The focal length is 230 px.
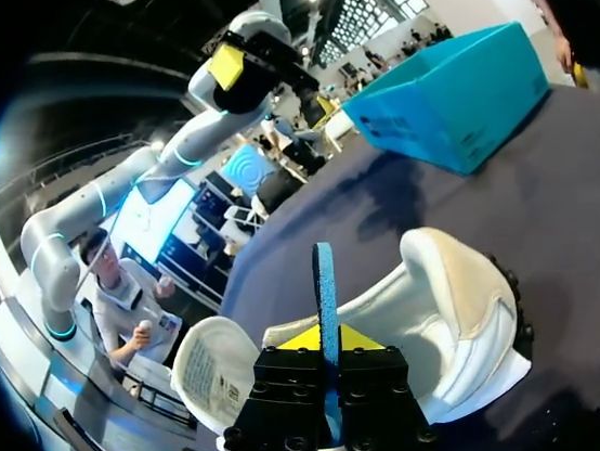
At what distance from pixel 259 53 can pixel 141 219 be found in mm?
2320

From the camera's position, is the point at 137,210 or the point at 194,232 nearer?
the point at 137,210

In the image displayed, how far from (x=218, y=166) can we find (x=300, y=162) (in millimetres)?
2770

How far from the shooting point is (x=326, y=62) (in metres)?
5.896

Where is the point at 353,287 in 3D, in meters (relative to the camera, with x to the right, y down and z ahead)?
(0.065, 0.076, 0.266)

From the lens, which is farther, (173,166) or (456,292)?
(173,166)

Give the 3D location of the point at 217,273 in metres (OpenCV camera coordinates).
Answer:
(-1.205, 0.666, 3.079)

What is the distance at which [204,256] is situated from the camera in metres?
3.196

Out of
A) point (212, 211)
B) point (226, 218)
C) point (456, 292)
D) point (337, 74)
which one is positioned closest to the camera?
point (456, 292)

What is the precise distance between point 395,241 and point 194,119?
0.490 m

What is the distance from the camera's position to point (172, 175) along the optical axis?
1.747 feet

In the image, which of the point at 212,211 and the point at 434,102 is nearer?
the point at 434,102

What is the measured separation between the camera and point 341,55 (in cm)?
573.5

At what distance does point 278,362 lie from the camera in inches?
2.92

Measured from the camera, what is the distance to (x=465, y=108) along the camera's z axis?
190mm

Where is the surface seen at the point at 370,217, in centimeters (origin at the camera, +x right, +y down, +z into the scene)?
(11.0, -1.3, 34.3)

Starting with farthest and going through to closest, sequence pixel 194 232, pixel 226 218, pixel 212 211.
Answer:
pixel 212 211, pixel 226 218, pixel 194 232

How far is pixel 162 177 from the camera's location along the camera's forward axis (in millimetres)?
531

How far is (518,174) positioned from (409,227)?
15.5 centimetres

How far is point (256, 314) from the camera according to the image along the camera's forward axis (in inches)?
16.68

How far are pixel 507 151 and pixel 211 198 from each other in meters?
5.015

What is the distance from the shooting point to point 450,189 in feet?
0.794

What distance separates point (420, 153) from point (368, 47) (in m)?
7.847
